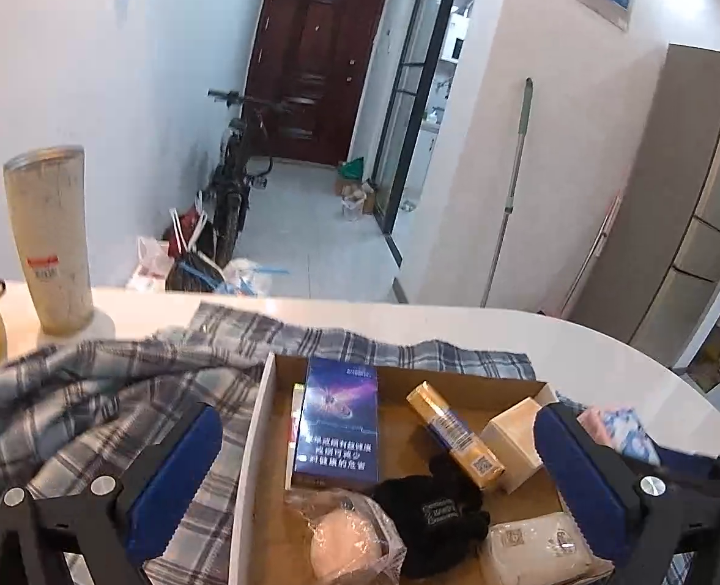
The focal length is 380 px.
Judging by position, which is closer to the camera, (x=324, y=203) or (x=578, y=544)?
(x=578, y=544)

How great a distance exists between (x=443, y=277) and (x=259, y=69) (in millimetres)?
3075

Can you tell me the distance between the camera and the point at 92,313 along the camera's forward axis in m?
0.316

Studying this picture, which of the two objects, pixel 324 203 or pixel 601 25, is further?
pixel 324 203

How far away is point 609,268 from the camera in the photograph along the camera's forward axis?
1.603m

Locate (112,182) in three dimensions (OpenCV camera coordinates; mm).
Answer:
(-867, -381, 1064)

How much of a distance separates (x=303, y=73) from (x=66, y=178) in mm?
3808

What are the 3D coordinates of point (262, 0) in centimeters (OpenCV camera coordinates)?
(-101.4, -288.2, 281.1)

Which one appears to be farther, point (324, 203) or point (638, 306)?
point (324, 203)

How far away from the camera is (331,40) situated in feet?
10.510

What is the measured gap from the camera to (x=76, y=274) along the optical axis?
274mm

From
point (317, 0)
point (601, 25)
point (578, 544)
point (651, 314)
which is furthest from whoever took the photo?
point (317, 0)

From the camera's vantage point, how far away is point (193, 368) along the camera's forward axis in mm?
268

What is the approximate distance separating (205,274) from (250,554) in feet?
4.237

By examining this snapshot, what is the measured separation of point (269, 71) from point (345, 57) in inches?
31.24

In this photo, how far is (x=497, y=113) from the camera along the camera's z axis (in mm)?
1266

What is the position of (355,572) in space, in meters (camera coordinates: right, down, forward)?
(-0.004, 0.139, 0.150)

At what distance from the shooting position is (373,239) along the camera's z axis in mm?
2526

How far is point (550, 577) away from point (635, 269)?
1.769 m

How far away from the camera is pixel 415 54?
2.271 metres

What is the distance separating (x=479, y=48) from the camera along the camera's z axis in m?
1.203

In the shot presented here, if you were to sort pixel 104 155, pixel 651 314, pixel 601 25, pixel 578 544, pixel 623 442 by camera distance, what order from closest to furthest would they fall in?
pixel 623 442
pixel 578 544
pixel 104 155
pixel 601 25
pixel 651 314

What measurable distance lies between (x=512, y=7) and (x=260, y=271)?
1494 mm
